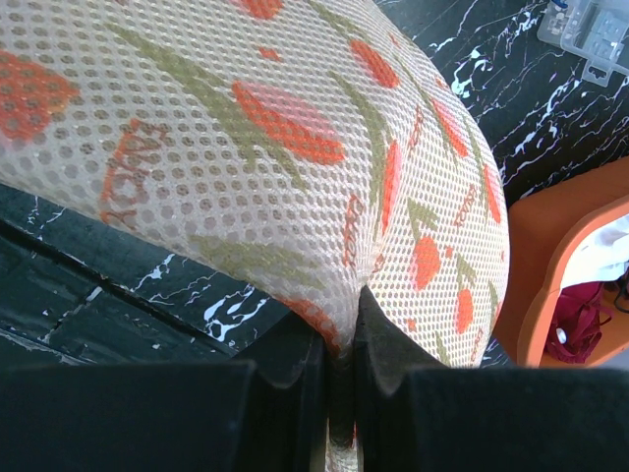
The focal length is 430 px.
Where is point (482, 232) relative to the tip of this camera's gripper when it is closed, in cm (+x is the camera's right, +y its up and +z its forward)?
(7.0, 2.1, 4.7)

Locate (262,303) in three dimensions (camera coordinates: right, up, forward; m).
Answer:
(-0.047, -0.063, 0.403)

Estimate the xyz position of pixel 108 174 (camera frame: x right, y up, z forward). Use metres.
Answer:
(-0.041, 0.012, 0.089)

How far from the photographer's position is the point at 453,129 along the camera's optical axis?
0.592 ft

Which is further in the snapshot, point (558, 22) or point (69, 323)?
point (558, 22)

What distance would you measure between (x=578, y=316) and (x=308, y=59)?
544mm

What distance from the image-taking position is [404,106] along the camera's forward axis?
0.143 m

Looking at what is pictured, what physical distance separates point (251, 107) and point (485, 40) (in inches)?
12.77

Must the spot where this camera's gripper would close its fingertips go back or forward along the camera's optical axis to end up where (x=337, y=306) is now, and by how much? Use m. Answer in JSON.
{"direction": "back", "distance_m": 0.048}

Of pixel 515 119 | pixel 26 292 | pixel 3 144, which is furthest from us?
pixel 515 119

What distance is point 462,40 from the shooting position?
0.344 metres

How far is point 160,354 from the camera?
38.8 centimetres

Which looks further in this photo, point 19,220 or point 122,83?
point 19,220

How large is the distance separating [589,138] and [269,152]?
50.4 cm

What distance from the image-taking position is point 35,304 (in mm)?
322

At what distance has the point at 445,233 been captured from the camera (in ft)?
0.575

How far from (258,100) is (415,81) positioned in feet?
0.265

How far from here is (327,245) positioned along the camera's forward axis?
10.1 centimetres

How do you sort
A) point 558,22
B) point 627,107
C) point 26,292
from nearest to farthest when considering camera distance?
point 26,292, point 558,22, point 627,107

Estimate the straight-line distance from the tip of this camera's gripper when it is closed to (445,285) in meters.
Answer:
0.059

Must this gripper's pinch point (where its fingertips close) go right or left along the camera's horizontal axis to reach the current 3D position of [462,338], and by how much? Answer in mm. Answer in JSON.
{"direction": "right", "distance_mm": 62}

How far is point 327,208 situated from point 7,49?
0.073m

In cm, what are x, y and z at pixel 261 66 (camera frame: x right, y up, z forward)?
(-1.4, 4.6, 11.6)

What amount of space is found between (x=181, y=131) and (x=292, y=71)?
41mm

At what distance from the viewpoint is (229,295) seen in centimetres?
38.3

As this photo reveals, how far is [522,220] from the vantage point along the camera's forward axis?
44.4cm

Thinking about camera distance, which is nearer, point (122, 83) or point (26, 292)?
point (122, 83)
